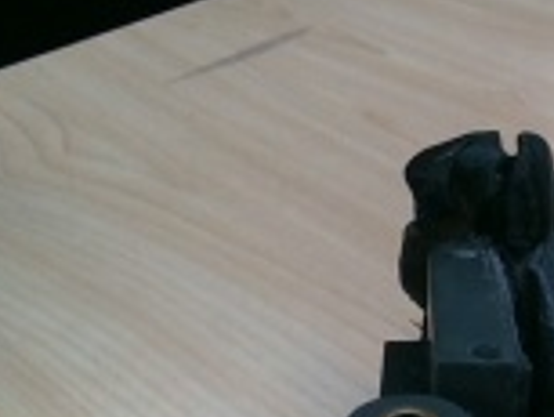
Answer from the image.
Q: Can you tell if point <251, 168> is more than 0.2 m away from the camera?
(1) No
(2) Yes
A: 2
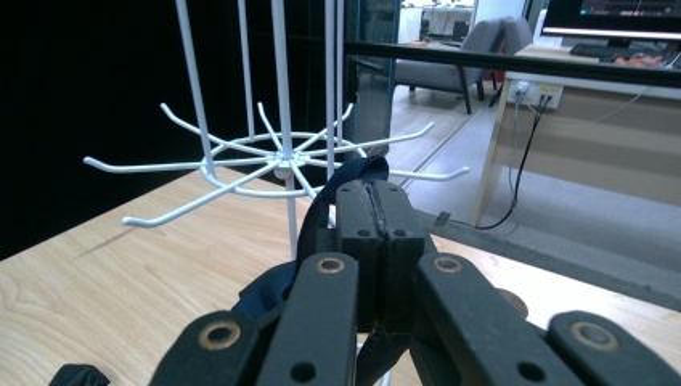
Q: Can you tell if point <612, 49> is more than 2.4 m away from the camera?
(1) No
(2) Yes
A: 1
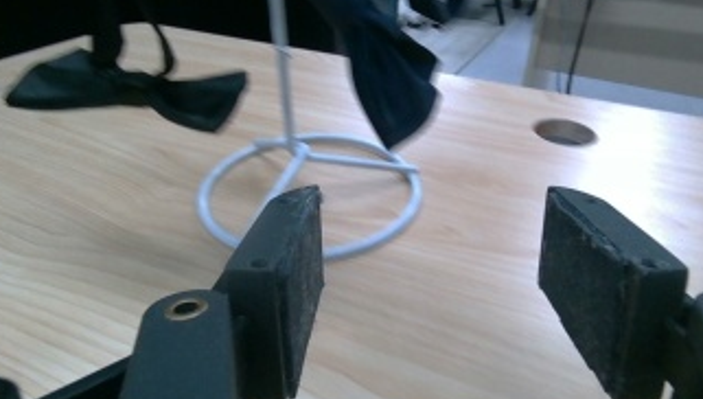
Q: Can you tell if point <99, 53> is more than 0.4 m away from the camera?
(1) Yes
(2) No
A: 2
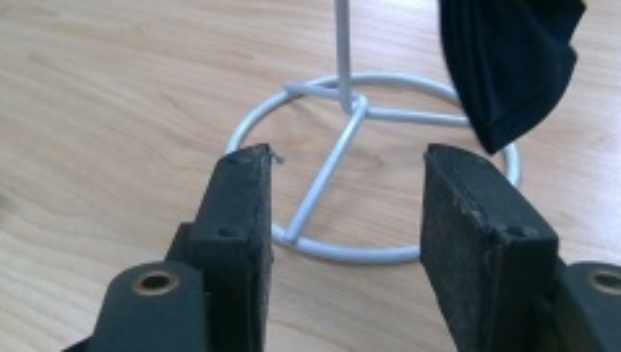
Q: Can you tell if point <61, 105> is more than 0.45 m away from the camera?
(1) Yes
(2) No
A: 2
